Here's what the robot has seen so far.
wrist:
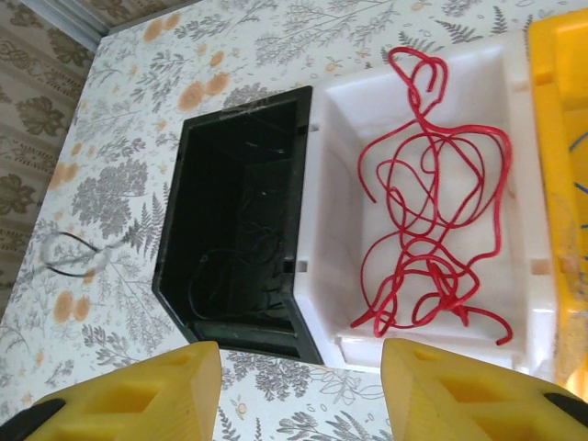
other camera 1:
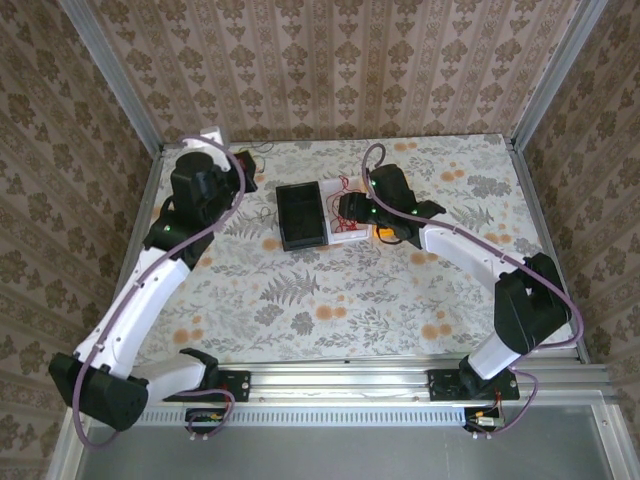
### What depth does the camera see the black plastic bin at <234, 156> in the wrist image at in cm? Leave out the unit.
32.9

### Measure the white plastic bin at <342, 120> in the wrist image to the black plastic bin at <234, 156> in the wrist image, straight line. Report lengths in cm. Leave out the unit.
12.0

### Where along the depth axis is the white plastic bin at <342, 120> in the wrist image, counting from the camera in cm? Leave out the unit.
24.9

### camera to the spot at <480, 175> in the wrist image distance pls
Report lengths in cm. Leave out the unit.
23.9

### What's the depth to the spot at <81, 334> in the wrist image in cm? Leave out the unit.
41.1

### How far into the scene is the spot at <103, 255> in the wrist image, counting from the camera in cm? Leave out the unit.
43.2

